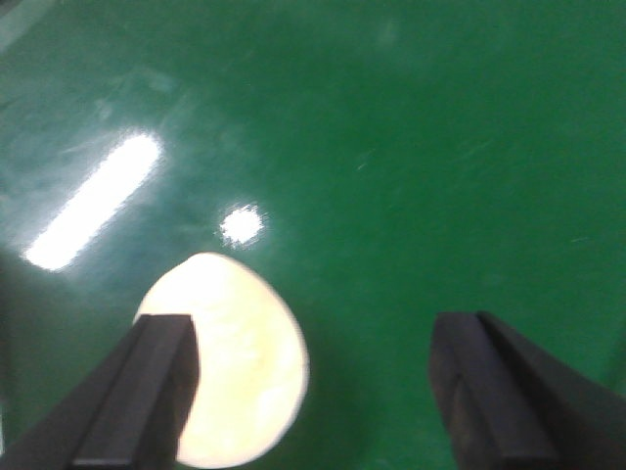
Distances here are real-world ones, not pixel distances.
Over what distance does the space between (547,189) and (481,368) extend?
21.9 cm

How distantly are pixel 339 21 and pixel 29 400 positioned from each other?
0.921 ft

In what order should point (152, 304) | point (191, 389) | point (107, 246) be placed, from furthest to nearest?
point (107, 246) > point (152, 304) > point (191, 389)

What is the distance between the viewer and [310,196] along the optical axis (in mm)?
283

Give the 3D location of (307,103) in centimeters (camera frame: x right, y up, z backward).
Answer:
(-0.3, 7.1, -29.7)

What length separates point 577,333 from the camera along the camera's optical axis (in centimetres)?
25.9

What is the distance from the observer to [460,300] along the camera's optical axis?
265 millimetres

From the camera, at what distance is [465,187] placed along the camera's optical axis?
0.919 feet

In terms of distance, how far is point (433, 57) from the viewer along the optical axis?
0.987 feet

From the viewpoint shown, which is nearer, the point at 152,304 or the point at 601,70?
the point at 152,304

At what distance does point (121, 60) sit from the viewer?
0.307 m

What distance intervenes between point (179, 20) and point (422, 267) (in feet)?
0.713

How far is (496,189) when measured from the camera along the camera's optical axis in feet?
0.914

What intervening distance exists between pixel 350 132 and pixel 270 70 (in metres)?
0.065

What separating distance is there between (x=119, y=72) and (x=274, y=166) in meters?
0.116

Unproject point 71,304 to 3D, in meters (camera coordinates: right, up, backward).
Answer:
(-0.132, -0.046, -0.269)

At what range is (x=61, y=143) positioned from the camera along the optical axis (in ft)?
0.980

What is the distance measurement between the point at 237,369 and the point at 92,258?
118 mm

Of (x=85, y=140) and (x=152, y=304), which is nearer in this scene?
(x=152, y=304)

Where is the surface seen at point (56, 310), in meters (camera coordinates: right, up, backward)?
(-0.140, -0.050, -0.268)

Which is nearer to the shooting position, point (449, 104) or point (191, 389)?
point (191, 389)

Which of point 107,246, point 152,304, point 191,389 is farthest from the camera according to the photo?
point 107,246

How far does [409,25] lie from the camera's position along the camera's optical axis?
0.307 m
